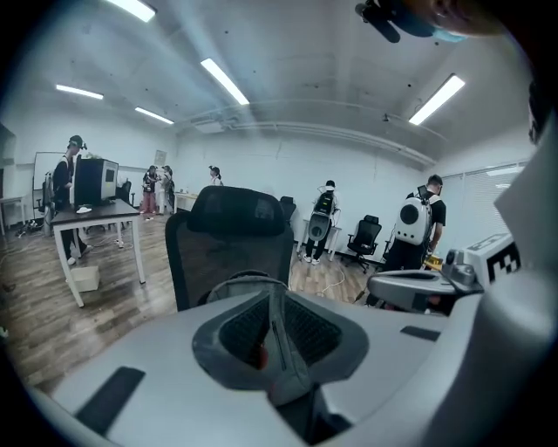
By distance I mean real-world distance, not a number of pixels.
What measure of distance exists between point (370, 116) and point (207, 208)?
3.821 meters

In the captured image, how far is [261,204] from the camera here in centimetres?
48.8

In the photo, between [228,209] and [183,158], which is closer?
[228,209]

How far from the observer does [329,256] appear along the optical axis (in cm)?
294.6

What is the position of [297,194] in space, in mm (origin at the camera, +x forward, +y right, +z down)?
(3253, 498, -783)

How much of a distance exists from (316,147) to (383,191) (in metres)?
2.027

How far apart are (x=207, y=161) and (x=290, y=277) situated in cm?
440.7

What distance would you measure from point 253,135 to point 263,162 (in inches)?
39.03

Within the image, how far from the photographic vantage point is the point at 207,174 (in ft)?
12.954

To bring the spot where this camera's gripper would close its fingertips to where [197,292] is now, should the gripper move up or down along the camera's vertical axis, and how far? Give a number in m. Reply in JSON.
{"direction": "down", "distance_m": 0.174}

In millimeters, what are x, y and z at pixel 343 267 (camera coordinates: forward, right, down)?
(2469, 1333, 871)

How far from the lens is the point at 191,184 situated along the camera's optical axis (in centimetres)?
418.1

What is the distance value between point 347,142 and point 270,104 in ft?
7.085

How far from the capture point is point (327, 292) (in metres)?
1.630

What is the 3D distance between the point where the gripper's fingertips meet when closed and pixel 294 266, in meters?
2.196

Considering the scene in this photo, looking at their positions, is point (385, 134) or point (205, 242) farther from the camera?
point (385, 134)

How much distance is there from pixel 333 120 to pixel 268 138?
182.7 centimetres

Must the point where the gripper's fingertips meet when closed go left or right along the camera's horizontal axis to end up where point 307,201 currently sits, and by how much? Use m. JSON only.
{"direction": "right", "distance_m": 0.722}

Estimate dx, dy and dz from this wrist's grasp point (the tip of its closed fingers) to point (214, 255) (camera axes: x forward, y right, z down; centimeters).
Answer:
(32.6, -23.3, 5.4)

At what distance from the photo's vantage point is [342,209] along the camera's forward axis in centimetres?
299.4

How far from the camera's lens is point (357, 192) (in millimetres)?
2859

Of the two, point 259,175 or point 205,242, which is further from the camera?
point 259,175

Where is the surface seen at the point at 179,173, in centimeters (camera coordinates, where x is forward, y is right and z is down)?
(433.3, -395.1, -207.7)

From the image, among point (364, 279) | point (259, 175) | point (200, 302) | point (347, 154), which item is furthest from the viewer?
point (259, 175)

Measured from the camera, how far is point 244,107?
276.7cm

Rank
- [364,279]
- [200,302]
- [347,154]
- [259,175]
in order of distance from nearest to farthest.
[200,302] → [364,279] → [347,154] → [259,175]

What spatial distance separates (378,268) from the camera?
2.624 metres
